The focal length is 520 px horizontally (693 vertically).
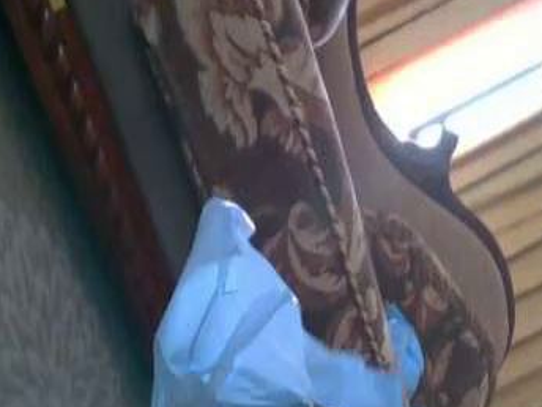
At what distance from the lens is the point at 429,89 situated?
2.207 meters

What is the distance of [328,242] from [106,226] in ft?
1.116

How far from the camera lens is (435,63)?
219.7 cm

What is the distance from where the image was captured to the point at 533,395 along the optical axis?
8.566 ft

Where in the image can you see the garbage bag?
(233, 344)

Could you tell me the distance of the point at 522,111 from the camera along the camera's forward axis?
2.284 metres

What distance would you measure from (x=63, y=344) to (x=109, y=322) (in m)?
0.179

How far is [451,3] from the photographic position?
2164mm

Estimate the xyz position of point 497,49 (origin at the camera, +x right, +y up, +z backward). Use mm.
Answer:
(976, 494, -2225)

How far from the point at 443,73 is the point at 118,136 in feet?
5.773

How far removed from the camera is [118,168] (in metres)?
0.779

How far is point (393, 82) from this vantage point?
2.181 m

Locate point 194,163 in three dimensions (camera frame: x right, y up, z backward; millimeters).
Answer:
(-105, 41, -721)

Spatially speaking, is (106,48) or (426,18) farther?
(426,18)

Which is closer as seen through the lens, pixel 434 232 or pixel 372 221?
pixel 372 221

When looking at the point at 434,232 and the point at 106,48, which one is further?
the point at 434,232

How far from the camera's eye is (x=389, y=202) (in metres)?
1.755

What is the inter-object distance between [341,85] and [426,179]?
446mm
